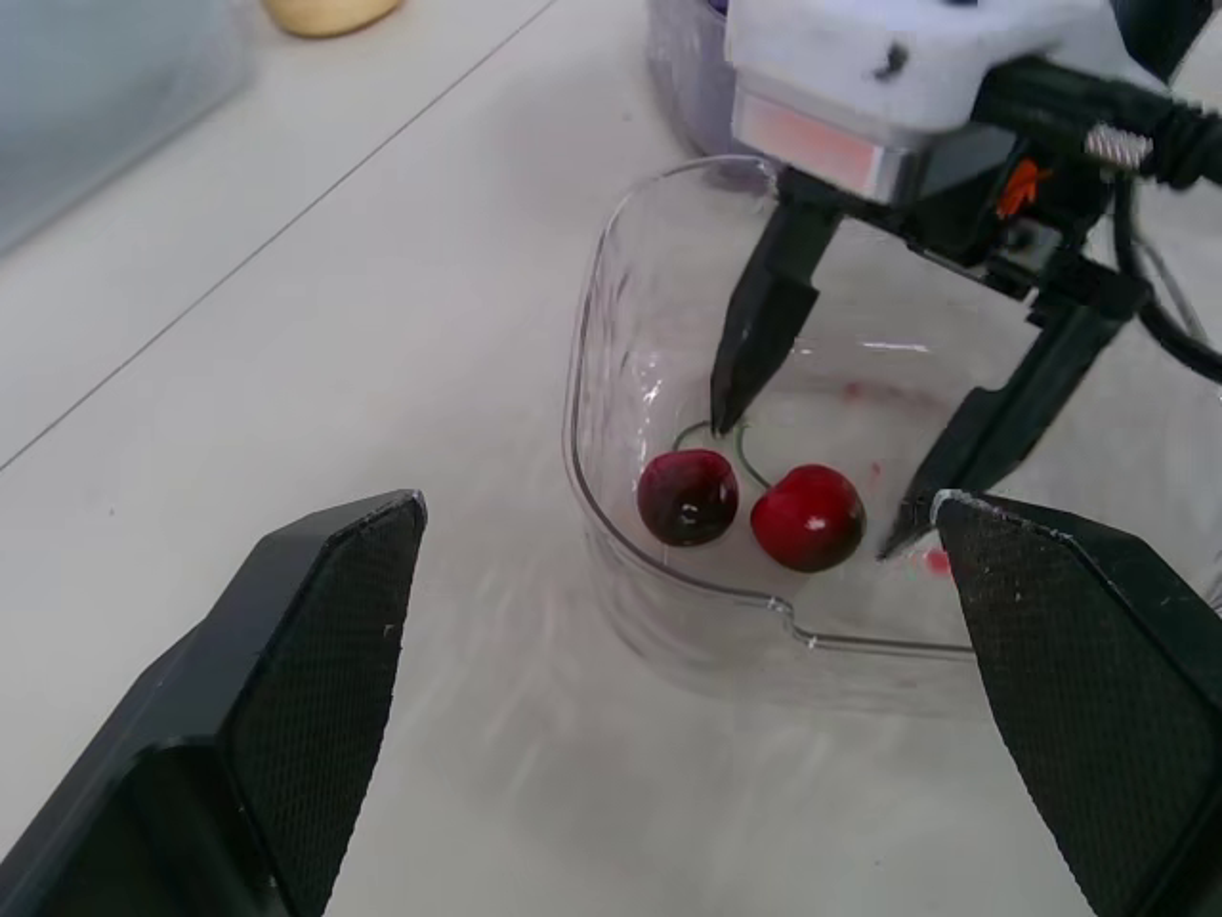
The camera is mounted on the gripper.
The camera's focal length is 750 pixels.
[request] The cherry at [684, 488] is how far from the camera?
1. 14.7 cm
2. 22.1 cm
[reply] 2
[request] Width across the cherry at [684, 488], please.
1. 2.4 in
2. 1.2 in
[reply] 2
